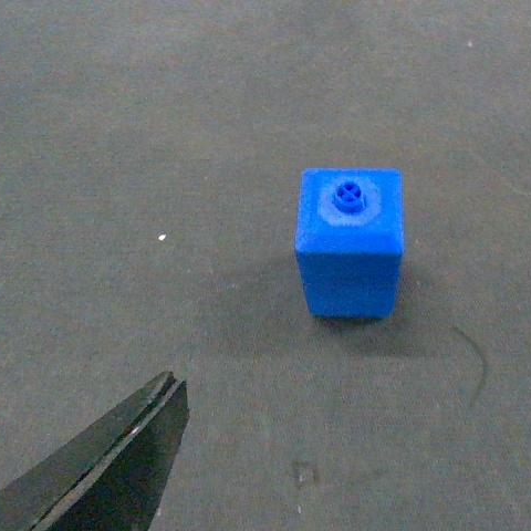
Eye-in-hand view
A ruler laid along the bright blue plastic block @ (x=350, y=218) would read about 7.7 centimeters.
The bright blue plastic block @ (x=350, y=218) has a depth from the camera of 19.5 centimeters.
In reality, the bright blue plastic block @ (x=350, y=218) is 4.6 centimeters wide.
